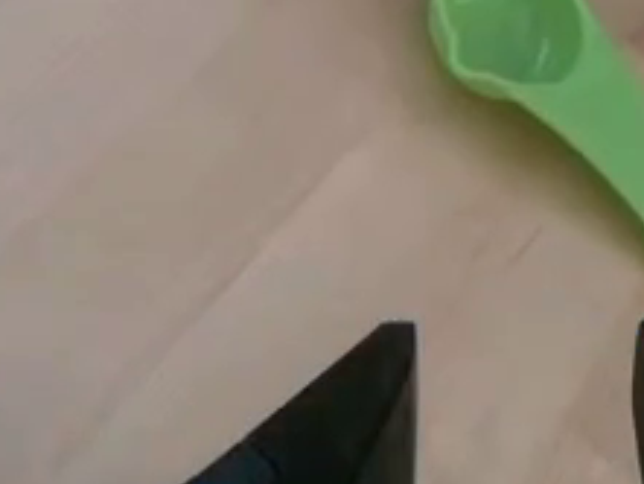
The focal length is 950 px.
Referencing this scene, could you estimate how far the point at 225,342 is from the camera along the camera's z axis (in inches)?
9.62

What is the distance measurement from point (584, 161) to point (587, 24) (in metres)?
0.044

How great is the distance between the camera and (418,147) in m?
0.281

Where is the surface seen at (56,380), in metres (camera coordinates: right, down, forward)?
(-0.061, 0.032, 0.229)

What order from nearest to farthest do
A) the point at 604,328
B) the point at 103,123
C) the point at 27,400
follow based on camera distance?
the point at 27,400, the point at 103,123, the point at 604,328

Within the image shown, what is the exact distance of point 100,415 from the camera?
9.05 inches

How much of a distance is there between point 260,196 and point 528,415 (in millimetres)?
97

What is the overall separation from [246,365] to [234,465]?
173 mm

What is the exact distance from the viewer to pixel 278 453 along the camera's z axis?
7.4 centimetres

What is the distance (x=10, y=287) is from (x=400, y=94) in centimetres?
12.4

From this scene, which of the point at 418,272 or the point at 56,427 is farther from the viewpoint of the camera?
the point at 418,272

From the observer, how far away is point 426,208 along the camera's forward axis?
10.83 inches

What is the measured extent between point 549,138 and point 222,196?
110 millimetres

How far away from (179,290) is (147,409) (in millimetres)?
31

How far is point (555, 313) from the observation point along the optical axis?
0.277 m

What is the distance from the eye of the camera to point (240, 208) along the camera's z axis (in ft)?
0.845

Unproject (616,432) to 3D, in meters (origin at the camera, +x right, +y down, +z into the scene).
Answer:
(0.086, 0.056, 0.270)

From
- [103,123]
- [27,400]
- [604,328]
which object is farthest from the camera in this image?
[604,328]

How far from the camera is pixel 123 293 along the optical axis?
0.789 ft

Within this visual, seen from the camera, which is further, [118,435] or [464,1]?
[464,1]

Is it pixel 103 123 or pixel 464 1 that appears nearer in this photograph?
pixel 103 123

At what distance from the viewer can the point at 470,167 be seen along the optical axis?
28.5 cm

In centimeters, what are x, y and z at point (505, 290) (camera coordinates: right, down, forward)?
(5.4, 1.4, 27.5)
